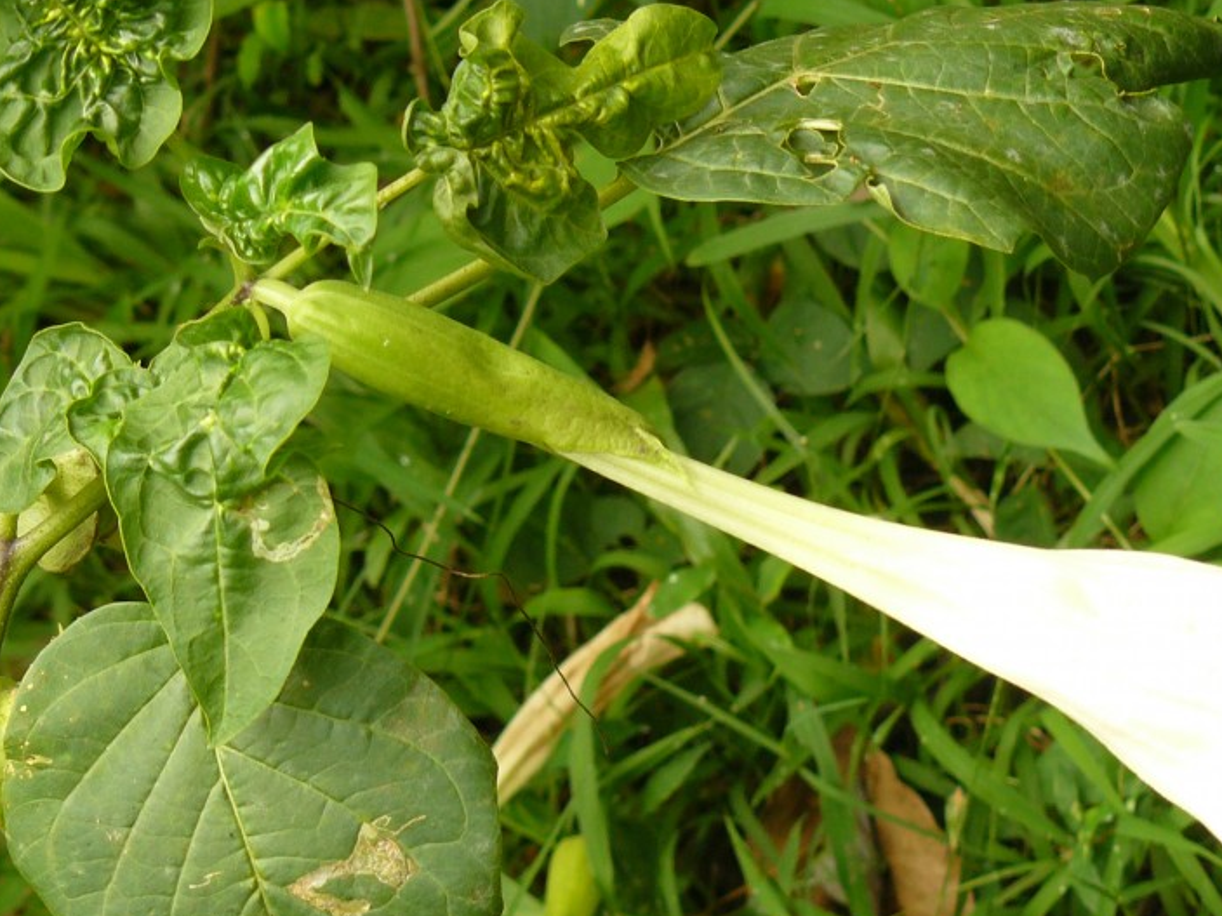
Report the depth value at the green calyx at pixel x=458, y=369.
(A) 12.6 in
(B) 21.4 in
(A)
ok so the long flower tube at pixel x=1104, y=635 and the point at x=826, y=124, which one is further away from the camera in this shot
(A) the long flower tube at pixel x=1104, y=635
(B) the point at x=826, y=124
(B)
The point at x=211, y=774 is less than 7 in from camera, true?
(A) No
(B) Yes
(A)
Need depth of the point at x=192, y=365 from the camera.
(A) 4.5 in
(B) 12.7 in
(C) 9.0 in
(D) 6.4 in
(B)
What distance is there between the green calyx at pixel x=458, y=369 and the point at x=826, y=124?
(A) 2.9 in
(B) 0.8 in
(C) 1.5 in
(A)
Estimate the real-world distance between the point at x=192, y=365 and the long flower tube at pixel x=1104, y=635.
(A) 9.8 in
(B) 4.6 in
(B)
what depth is the point at x=678, y=86 at
(A) 13.9 in
(B) 3.6 in
(C) 7.1 in
(A)
What distance separates the point at x=211, y=774 from the point at x=678, y=86?
(A) 4.4 in
(B) 1.2 in
(C) 8.5 in
(D) 2.3 in
(A)
